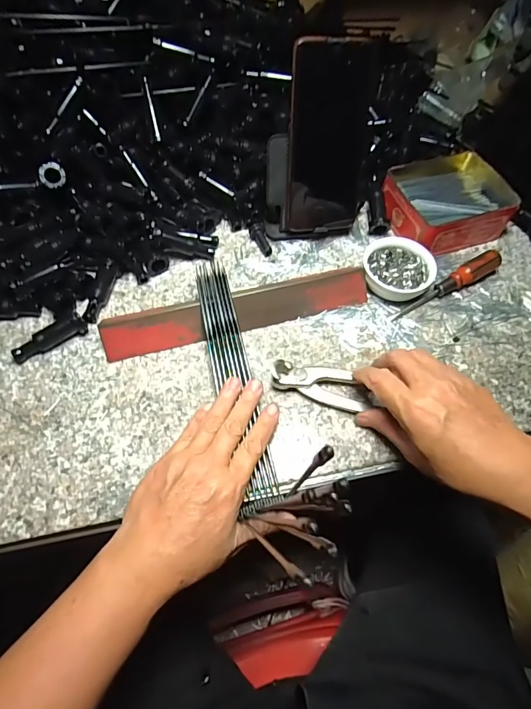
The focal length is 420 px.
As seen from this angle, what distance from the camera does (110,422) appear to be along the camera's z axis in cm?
35.7

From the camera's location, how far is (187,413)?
14.30 inches

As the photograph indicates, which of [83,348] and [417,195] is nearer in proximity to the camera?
[83,348]

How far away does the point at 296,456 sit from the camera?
348 millimetres

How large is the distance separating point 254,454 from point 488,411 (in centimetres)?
17.2

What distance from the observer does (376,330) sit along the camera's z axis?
1.360 ft

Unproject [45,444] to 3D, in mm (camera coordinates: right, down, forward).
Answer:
(-182, 74, 345)

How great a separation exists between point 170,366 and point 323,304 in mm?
163

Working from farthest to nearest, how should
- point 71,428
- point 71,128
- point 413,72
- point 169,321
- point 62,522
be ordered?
point 413,72 > point 71,128 > point 169,321 > point 71,428 > point 62,522

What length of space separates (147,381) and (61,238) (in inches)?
7.05

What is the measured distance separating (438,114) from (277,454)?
0.540m

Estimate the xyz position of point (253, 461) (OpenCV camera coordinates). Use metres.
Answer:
(-0.009, 0.082, 0.322)

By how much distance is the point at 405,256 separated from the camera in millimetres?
447

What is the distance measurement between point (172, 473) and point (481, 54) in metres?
0.729

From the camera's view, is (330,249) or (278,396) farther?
(330,249)

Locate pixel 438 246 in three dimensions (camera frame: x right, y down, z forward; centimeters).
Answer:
(19.2, -11.9, 46.4)

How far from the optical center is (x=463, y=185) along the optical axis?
20.45 inches

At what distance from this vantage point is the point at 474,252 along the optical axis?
1.560 feet

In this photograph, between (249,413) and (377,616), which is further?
(377,616)

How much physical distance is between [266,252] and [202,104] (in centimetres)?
18.2

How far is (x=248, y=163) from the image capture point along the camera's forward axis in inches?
18.51

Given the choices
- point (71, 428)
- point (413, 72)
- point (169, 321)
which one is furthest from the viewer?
point (413, 72)

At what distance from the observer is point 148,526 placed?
0.945ft
